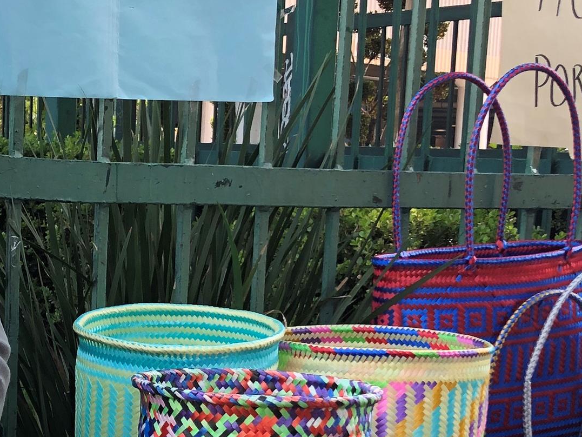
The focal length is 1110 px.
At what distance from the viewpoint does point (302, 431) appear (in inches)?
63.8

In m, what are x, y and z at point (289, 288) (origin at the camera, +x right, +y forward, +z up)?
(-0.01, 2.77, -0.17)

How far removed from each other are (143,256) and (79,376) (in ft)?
1.74

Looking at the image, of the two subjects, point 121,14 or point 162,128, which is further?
point 162,128

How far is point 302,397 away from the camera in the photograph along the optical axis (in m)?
1.68

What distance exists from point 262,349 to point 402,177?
771 millimetres

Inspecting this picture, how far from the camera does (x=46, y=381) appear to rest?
2281mm

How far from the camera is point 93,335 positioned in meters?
1.94

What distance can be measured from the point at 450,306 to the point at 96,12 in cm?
95

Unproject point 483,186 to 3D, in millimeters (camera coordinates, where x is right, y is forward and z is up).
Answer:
(458, 2870, 72)

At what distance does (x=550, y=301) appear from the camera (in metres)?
2.55

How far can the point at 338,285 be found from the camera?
3139 millimetres

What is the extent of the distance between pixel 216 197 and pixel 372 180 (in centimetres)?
45

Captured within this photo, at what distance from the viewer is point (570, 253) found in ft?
8.57

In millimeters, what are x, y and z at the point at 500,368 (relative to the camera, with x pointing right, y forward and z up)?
(433, 2454, -321)

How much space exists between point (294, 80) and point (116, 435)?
463 cm

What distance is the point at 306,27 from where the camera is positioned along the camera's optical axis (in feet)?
20.6

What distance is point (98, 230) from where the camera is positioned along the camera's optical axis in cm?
214

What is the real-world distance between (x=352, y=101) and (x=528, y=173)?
542mm
